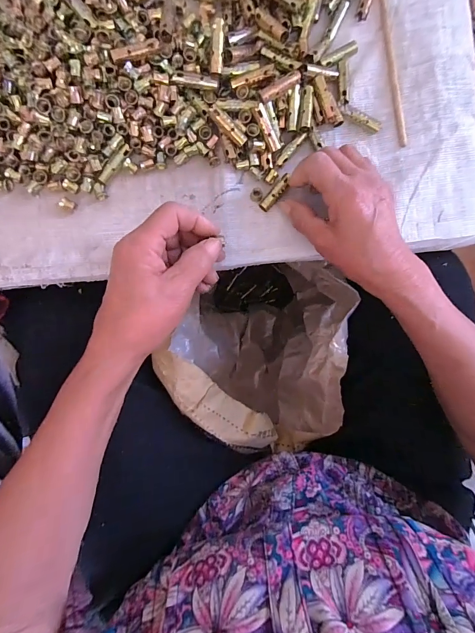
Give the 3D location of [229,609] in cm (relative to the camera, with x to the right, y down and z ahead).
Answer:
(-0.4, 18.2, 22.7)

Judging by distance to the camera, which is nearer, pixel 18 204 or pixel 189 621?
pixel 189 621

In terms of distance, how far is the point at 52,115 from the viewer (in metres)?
0.28

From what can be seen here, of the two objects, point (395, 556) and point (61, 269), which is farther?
point (61, 269)

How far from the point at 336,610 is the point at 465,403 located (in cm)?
18.9

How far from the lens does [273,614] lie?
219 mm

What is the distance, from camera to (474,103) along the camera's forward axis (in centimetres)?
30.0

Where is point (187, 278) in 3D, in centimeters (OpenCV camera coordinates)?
(-3.7, -3.0, 24.7)

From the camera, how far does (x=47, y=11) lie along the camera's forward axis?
0.904ft

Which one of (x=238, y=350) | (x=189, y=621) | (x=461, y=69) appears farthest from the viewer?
(x=238, y=350)

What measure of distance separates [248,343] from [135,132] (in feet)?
1.23

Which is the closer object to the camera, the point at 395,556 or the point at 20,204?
the point at 395,556

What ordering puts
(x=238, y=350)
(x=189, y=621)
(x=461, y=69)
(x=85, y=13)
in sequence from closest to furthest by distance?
(x=189, y=621)
(x=85, y=13)
(x=461, y=69)
(x=238, y=350)

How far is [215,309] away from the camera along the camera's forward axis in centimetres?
55.7

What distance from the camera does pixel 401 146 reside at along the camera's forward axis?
30.3 centimetres

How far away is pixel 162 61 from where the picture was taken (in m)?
0.28

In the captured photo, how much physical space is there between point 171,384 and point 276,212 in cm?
20.0

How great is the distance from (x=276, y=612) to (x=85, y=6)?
0.47 metres

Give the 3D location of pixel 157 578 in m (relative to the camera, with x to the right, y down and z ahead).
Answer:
(-0.058, 0.193, 0.270)

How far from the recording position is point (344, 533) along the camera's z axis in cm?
26.3

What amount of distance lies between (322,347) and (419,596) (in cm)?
22.7

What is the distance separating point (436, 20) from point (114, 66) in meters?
0.31

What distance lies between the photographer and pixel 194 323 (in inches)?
15.70
